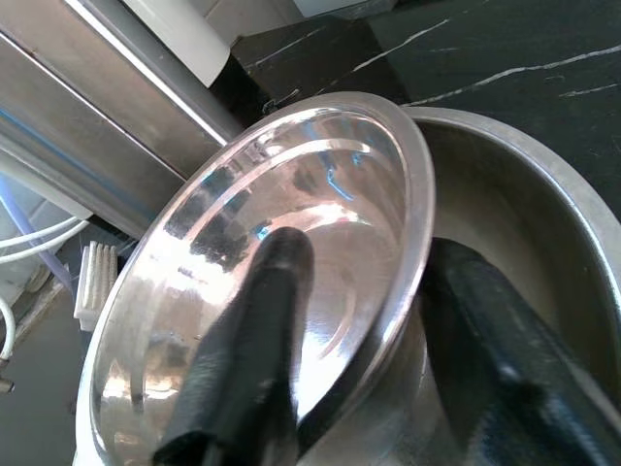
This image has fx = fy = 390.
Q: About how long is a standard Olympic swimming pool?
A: A standard Olympic swimming pool is 50 metres long.
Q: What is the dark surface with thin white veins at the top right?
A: A black marble-look countertop
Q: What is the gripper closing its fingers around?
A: The tilted shiny metal bowl
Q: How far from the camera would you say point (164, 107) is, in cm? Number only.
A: 23.6
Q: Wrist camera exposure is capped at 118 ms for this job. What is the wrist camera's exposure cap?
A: 118 ms
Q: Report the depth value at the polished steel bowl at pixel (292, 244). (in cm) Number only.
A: 9.1
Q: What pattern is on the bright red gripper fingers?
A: The fingers are black, not red
